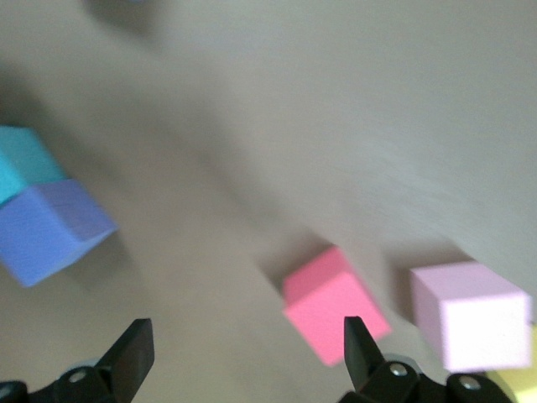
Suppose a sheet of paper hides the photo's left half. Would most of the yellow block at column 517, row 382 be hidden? No
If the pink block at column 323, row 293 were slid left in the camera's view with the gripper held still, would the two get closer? Yes
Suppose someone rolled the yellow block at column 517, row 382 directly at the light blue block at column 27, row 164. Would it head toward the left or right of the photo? Left
